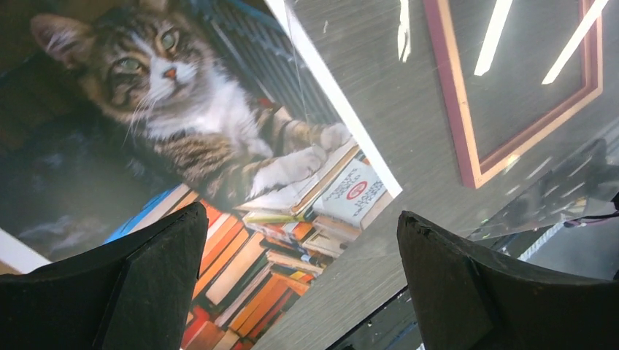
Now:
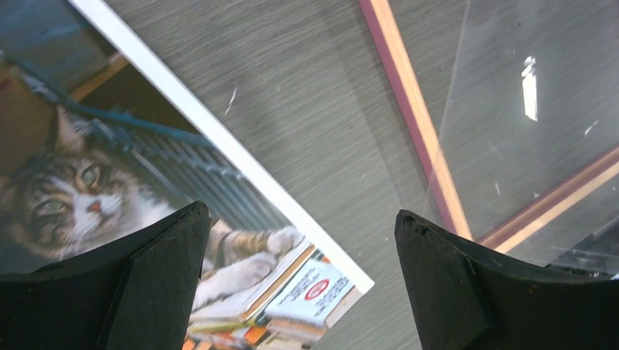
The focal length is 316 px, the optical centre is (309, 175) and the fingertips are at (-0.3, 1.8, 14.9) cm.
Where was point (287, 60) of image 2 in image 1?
out of view
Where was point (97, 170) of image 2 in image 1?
[177, 35]
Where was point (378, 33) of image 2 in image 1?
out of view
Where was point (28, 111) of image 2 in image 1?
out of view
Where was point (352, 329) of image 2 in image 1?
[382, 232]
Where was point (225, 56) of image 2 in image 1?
out of view
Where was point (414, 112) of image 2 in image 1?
[446, 39]
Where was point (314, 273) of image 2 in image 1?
[356, 174]
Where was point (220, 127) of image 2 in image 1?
[291, 14]
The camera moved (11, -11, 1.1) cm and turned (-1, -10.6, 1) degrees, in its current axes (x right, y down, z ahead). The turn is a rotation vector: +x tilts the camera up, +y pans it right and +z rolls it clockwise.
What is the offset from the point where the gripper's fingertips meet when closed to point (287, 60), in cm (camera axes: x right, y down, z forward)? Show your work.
Same point in image 1: out of view, so can't triangulate
Depth ≈ 27.9 cm
Right of the camera ≈ -1.9 cm
Down from the camera ≈ -10.3 cm
Offset = (right, down, depth) - fingertips = (-1.9, -10.3, 27.9) - (-0.3, 1.8, 14.9) = (-1.6, -12.1, 13.0) cm
Would the fingertips close on that exact spot? no
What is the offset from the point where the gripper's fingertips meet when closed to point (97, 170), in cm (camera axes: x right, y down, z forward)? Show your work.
Same point in image 1: (177, 35)
Lens distortion: small
With the camera's turn undone = (177, 35) rotated by (1, 10.6, -1) degrees = (238, 38)
Parallax in x = 238 - 97 = 141 px
Pixels from centre = 238 - 309 = -71 px
Depth = (focal length * move right - pixels from centre * move ahead) / parallax = (316 * 11 - (-71) * 1.1) / 141 = (3476 - (-78.1)) / 141 = 3554.1 / 141 = 25.2 cm
Right of the camera ≈ -17.1 cm
Down from the camera ≈ -0.4 cm
Offset = (right, down, depth) - fingertips = (-17.1, -0.4, 25.2) - (-0.3, 1.8, 14.9) = (-16.8, -2.2, 10.3) cm
Would the fingertips close on that exact spot? no
